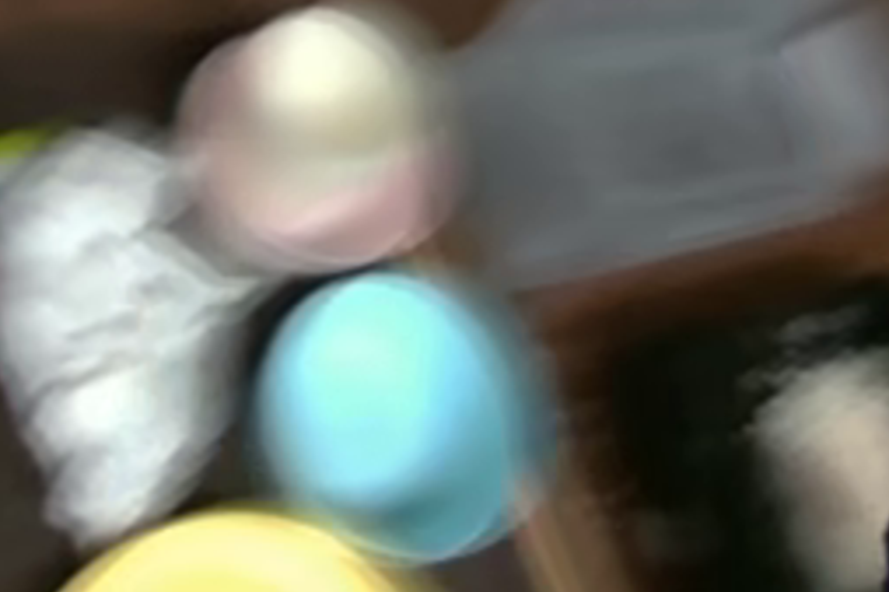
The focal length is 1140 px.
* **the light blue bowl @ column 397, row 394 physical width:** 12.6 centimeters
